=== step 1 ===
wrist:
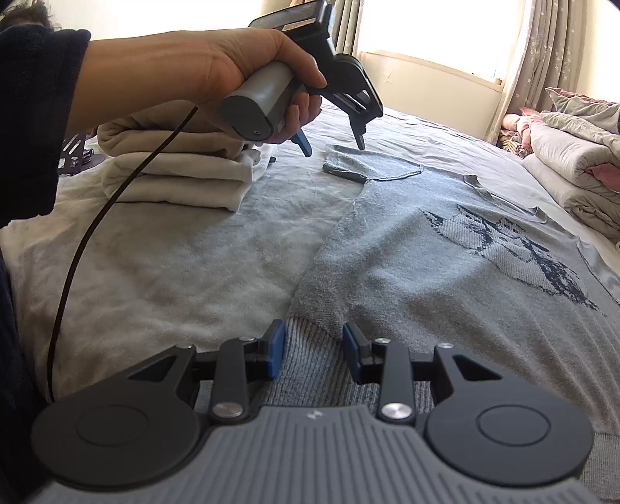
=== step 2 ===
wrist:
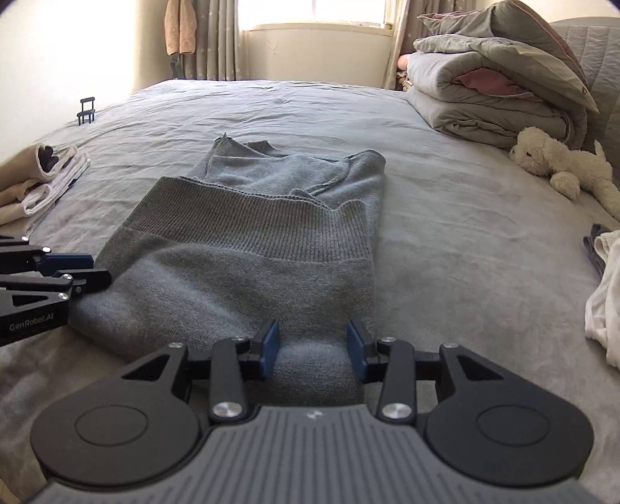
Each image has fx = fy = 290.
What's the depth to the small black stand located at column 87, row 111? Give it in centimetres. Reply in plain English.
It's 79.7 cm away.
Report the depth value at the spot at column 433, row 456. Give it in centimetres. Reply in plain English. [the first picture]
4.0 cm, roughly.
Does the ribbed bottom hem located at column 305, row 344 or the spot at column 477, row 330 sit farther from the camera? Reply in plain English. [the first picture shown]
The farther one is the spot at column 477, row 330.
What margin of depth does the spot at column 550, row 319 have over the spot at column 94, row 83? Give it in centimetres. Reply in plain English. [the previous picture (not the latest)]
Roughly 9.2 cm farther from the camera.
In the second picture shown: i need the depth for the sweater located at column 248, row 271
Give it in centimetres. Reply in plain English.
That's 17.0 cm.
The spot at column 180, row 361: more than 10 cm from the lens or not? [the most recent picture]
nope
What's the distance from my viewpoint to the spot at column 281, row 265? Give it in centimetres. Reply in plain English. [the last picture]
Depth: 17.8 cm.
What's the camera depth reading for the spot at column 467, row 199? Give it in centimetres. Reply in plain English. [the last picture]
Somewhere near 35.3 cm.
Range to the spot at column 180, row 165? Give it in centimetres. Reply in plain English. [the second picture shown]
Close to 38.3 cm.
